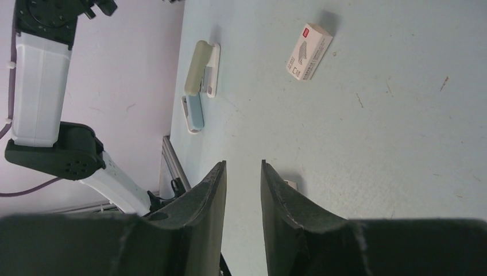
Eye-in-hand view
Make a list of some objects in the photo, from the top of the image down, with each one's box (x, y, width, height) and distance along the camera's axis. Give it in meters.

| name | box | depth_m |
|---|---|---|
| small white box | [287, 23, 46, 57] | 0.252 |
| beige and blue stapler | [181, 40, 39, 95] | 0.480 |

